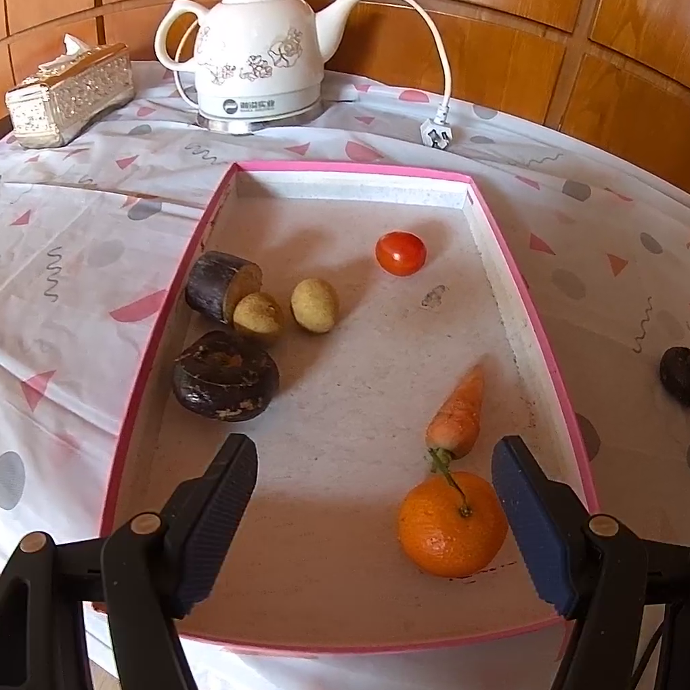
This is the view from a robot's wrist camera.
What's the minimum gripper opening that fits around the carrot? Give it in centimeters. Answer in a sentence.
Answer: The span of the carrot from edge to edge is 1.9 cm.
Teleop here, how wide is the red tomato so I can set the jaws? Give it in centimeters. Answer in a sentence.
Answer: The real width of the red tomato is roughly 3.1 cm.
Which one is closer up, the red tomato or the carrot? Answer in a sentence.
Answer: Looking at the red tomato and the carrot, what sits nearer the lens is the carrot.
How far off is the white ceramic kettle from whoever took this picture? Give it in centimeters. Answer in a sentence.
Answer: From the viewpoint of this photo, the white ceramic kettle is 34.2 cm away.
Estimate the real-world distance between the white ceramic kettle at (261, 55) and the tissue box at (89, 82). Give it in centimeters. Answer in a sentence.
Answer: The straight-line distance between the white ceramic kettle at (261, 55) and the tissue box at (89, 82) is 27.5 cm.
